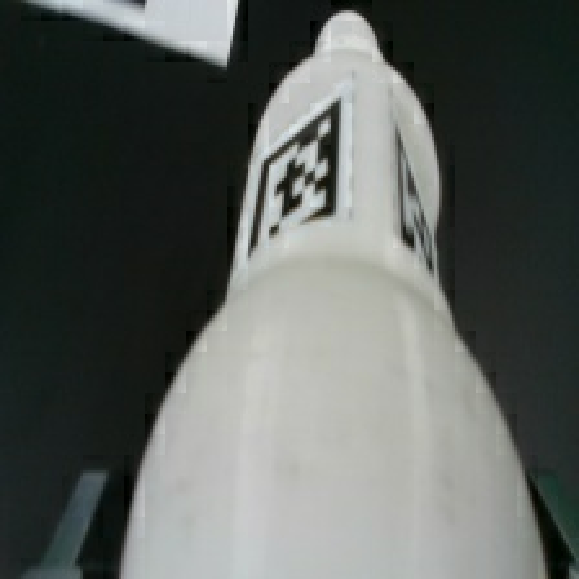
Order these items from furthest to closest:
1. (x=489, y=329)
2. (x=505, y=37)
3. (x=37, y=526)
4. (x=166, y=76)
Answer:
(x=505, y=37)
(x=166, y=76)
(x=489, y=329)
(x=37, y=526)

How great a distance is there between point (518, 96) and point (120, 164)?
0.225m

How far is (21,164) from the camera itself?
0.644 feet

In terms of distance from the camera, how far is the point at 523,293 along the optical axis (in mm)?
207

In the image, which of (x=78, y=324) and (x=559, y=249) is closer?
(x=78, y=324)

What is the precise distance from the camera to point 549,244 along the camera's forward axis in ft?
0.712

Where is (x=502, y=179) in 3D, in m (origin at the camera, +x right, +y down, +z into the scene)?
(0.115, -0.033, 0.226)

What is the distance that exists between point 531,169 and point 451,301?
0.246 feet

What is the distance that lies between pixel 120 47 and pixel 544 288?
0.234 m

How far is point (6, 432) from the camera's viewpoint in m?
0.163

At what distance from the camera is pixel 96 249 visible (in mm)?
188

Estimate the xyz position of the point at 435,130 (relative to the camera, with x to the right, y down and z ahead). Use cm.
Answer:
(8.0, -4.9, 23.0)

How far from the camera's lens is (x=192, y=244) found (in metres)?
0.194

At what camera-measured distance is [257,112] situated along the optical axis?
220mm

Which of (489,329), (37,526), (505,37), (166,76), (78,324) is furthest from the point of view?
(505,37)

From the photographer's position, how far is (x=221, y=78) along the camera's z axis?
0.735ft

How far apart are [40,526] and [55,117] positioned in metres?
0.113

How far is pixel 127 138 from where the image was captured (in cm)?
20.7

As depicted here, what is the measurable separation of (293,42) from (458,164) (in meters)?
0.101

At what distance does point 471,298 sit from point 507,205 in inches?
1.70

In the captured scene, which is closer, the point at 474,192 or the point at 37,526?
the point at 37,526

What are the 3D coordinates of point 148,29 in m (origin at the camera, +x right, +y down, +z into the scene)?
(-0.080, -0.080, 0.227)

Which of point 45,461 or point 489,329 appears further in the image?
point 489,329
